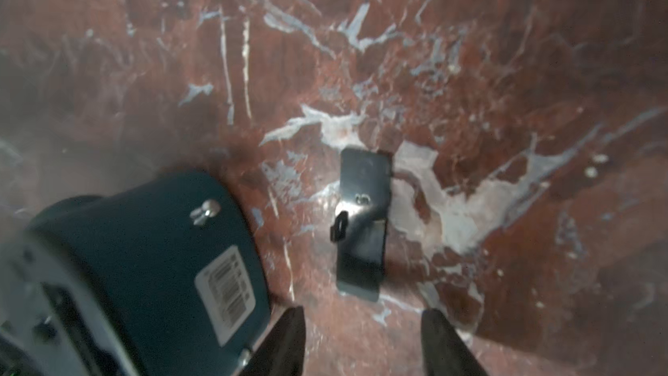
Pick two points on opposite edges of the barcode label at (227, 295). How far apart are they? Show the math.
True size ≈ 1.9 cm
Edges: (204, 305), (251, 286)
Size in pixels = sqrt((251 - 204)^2 + (305 - 286)^2) = 51 px
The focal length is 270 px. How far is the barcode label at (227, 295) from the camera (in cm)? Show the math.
Distance from the camera = focal length * true size / size in pixels = 270 * 1.9 / 51 = 10.1 cm
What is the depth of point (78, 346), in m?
0.086
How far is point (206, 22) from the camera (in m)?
0.097
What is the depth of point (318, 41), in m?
0.085
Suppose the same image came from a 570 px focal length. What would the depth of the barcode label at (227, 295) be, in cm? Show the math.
Distance from the camera = focal length * true size / size in pixels = 570 * 1.9 / 51 = 21.2 cm
